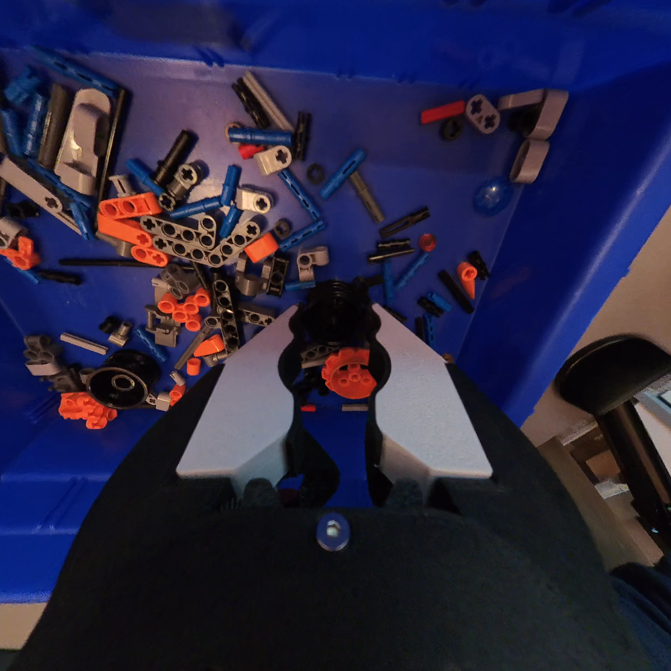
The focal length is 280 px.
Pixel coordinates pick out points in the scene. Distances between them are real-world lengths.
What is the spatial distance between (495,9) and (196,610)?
0.418ft

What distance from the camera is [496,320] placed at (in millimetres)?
145

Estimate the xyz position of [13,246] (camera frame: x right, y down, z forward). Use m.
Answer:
(-0.150, -0.042, 0.131)

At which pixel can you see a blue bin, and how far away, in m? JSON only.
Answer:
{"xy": [544, 254], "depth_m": 0.117}

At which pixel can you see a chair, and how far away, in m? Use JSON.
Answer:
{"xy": [613, 374], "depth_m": 0.191}

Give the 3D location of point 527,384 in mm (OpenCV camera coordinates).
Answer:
(89, 23, 130)

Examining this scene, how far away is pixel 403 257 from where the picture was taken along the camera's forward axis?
5.67 inches

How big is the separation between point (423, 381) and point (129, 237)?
5.48 inches

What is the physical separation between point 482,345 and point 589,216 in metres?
0.075

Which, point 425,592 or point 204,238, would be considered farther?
point 204,238

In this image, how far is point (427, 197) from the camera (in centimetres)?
12.8

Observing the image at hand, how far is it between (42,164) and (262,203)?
0.283 feet

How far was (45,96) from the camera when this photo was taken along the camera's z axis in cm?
10.5

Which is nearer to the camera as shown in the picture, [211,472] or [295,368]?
[211,472]

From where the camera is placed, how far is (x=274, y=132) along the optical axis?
10.7 cm

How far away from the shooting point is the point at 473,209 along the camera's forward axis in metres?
0.132

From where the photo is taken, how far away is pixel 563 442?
1.602 meters

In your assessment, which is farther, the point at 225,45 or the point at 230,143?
the point at 230,143

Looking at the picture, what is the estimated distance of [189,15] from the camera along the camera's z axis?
72 millimetres
